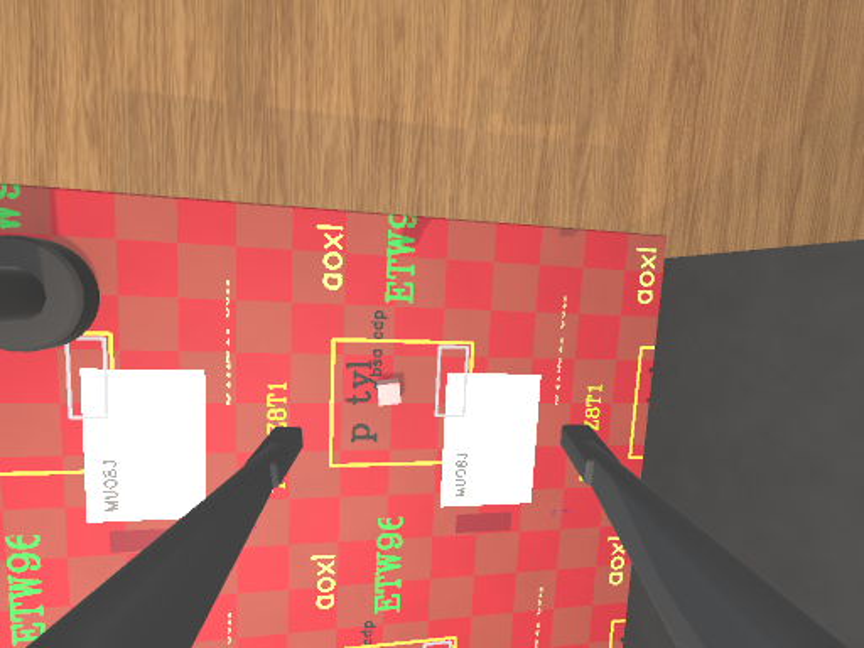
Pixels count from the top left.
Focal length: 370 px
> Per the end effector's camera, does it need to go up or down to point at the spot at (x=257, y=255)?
Up, in the camera frame.
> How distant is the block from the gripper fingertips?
The block is 19.8 centimeters away.
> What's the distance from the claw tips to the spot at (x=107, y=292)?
Approximately 32.5 centimeters.
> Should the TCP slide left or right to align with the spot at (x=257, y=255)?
That's left.
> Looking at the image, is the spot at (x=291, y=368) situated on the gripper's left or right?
Left.
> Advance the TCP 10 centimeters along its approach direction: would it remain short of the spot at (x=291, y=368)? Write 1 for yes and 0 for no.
1
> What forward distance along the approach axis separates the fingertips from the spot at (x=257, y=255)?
Looks like 20.1 centimeters.
